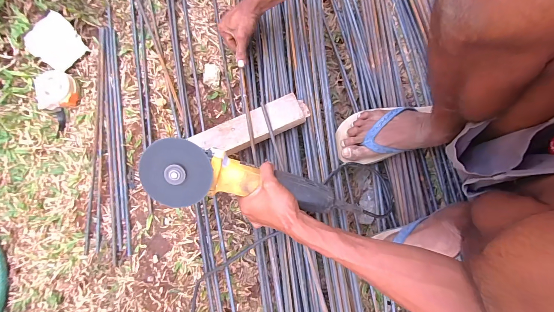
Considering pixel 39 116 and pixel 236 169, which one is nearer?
pixel 236 169

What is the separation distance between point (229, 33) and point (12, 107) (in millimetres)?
534

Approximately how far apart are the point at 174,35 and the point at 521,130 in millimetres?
670

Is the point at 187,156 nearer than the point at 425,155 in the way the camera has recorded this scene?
Yes

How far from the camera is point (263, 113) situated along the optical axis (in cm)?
51.7

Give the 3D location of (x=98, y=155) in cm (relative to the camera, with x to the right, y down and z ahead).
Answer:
(-40.2, -0.1, 60.7)

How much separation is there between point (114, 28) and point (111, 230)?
1.532 ft

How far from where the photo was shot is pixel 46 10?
2.095 feet

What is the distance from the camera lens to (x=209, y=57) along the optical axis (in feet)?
2.107

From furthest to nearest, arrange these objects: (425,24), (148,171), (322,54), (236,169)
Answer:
(425,24), (322,54), (236,169), (148,171)

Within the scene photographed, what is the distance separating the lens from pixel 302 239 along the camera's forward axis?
378mm

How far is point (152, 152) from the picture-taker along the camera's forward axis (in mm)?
372

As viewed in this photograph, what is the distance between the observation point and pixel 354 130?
0.526 m

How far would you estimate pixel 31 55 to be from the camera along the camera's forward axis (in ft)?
2.048

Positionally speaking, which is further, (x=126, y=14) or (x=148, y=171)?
(x=126, y=14)

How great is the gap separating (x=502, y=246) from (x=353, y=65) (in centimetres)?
56.2

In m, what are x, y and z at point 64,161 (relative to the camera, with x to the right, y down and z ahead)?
(-0.484, 0.012, 0.611)

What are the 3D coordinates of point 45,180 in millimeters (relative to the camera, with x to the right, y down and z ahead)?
(-529, 55, 615)

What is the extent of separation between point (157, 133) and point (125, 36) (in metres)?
0.249

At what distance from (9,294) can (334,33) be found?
971 millimetres

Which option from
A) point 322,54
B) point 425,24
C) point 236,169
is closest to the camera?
point 236,169

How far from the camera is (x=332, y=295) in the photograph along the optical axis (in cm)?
48.5

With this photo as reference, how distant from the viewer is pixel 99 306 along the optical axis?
571 millimetres
